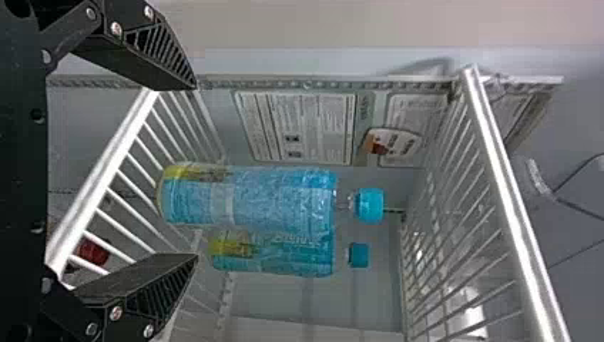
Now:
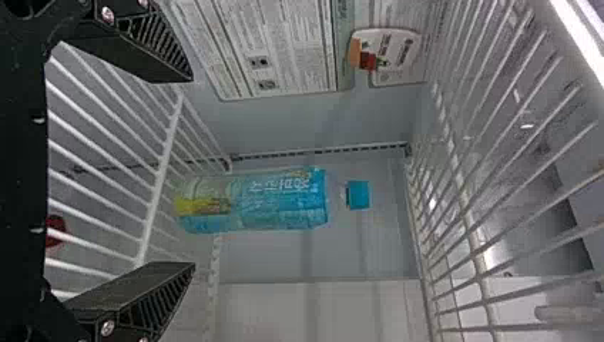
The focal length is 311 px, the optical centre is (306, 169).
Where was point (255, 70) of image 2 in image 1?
[288, 144]
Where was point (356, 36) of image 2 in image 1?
[371, 132]
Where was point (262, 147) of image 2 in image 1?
hidden
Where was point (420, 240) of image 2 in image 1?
[408, 297]
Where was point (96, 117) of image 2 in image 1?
[147, 158]
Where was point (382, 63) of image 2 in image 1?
[389, 152]
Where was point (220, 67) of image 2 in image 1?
[260, 138]
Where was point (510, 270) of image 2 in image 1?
[483, 334]
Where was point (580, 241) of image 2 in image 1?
hidden
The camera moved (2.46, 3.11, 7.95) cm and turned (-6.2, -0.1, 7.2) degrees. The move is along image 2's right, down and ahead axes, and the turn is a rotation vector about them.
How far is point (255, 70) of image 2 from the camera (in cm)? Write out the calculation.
In image 1: (288, 144)
Lens distortion: small
With the camera's turn undone = (288, 144) rotated by (6.2, 0.1, -7.2) degrees = (283, 112)
Shift in y = 112 - 70 = 42 px
Pixels from centre = 112 - 169 = -57 px
Depth = (focal length × move down - pixels from centre × move ahead) / shift = (311 × 3.11 - (-57) × 7.95) / 42 = (967.21 - (-453.15)) / 42 = 1420.36 / 42 = 33.8 cm
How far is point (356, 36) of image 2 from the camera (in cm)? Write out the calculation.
In image 1: (371, 132)
Lens distortion: small
With the camera's turn undone = (371, 132) rotated by (6.2, 0.1, -7.2) degrees = (366, 89)
Shift in y = 89 - 36 = 53 px
Pixels from centre = 89 - 169 = -80 px
Depth = (focal length × move down - pixels from centre × move ahead) / shift = (311 × 3.11 - (-80) × 7.95) / 53 = (967.21 - (-636)) / 53 = 1603.21 / 53 = 30.2 cm
